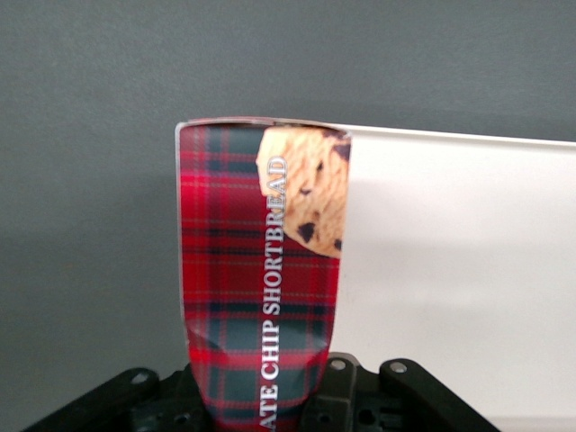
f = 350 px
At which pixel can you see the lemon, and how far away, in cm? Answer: can't see any lemon
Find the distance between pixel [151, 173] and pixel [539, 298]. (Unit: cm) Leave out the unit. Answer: 35.8
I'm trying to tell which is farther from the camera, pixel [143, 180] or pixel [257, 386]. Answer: pixel [143, 180]
